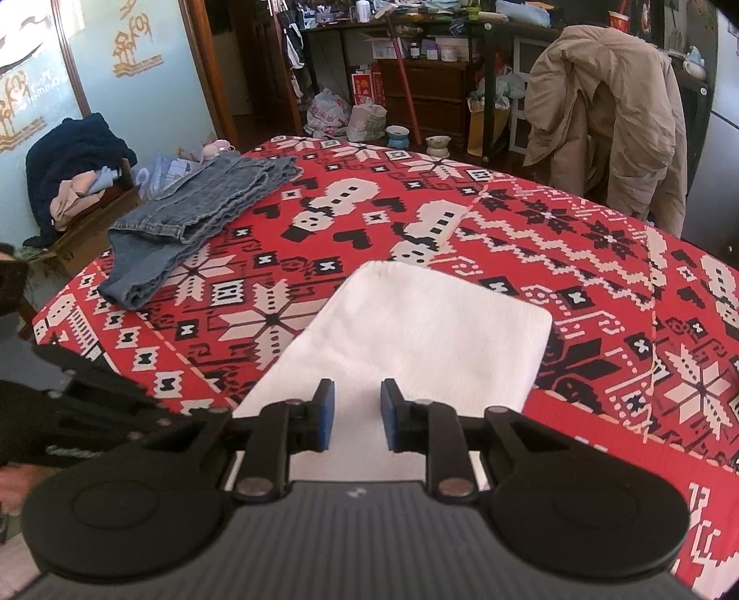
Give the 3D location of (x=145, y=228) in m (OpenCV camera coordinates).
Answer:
(-0.267, -0.096, 0.370)

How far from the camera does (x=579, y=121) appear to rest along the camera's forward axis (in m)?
0.739

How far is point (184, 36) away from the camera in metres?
1.158

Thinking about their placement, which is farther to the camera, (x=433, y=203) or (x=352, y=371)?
(x=433, y=203)

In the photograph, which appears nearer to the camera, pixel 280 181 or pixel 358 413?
pixel 358 413

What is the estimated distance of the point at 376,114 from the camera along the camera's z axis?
66.05 inches

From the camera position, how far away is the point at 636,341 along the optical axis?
21.4 centimetres

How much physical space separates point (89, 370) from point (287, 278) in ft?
0.634

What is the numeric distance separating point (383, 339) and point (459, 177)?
312 mm

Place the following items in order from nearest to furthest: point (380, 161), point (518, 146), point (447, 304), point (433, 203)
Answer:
point (447, 304)
point (433, 203)
point (380, 161)
point (518, 146)

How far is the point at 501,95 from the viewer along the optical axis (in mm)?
1271

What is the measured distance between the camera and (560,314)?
0.813 ft

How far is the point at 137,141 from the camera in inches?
49.11

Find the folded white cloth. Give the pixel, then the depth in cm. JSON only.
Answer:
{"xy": [416, 333], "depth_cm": 19.5}

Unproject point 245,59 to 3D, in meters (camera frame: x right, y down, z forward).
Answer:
(-0.843, -1.861, 2.027)

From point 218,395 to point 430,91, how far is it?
67.41 inches

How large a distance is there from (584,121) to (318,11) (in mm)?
1735

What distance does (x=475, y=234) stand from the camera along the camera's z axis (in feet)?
1.086

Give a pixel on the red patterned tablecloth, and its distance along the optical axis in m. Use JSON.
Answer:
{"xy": [601, 259], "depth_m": 0.285}
